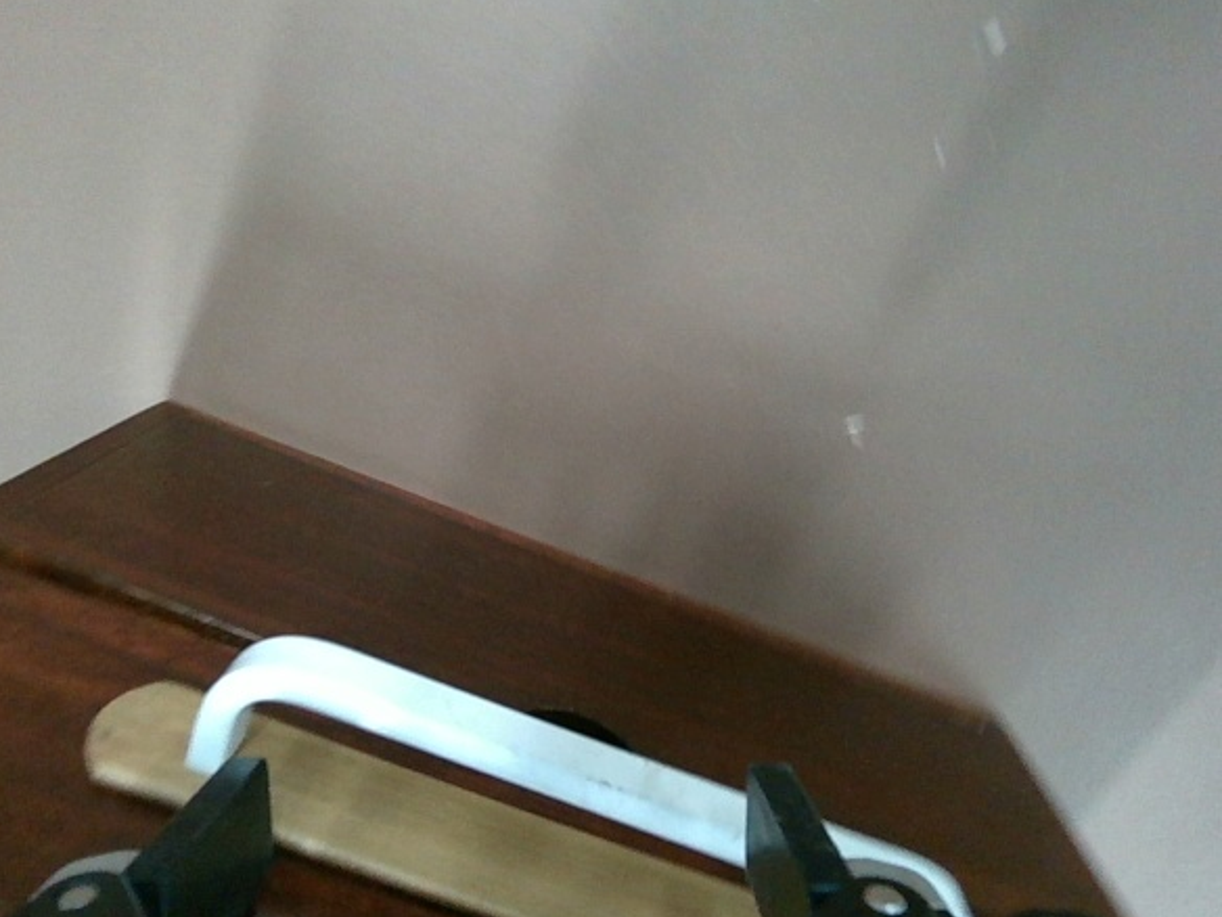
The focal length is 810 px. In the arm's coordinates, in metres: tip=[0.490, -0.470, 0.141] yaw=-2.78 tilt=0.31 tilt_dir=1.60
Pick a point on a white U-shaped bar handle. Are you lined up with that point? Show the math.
White U-shaped bar handle: pixel (331, 679)
Where the gripper would land: (572, 510)
Gap right in the image ≈ -0.032 m
Gap up in the image ≈ 0.032 m, after correcting for the viewing angle (in raw pixels, the point is below the landing spot)
Image right, in the arm's axes = (cos(yaw), sin(yaw)) = (cos(-2.78), sin(-2.78)) = (-0.935, -0.354)
Image up, in the arm's axes = (-sin(yaw), cos(yaw)) = (0.354, -0.935)
Move = gap right × image right + gap up × image up = -0.032 × (-0.935, -0.354) + 0.032 × (0.354, -0.935) = (0.041, -0.019) m
Target = tip + move = (0.490, -0.470) + (0.041, -0.019) = (0.531, -0.489) m
Distance to move = √(0.041² + (-0.019)²) = 0.045 m
Lined up (within 0.02 m)? 0.045 ≥ 0.02, so no
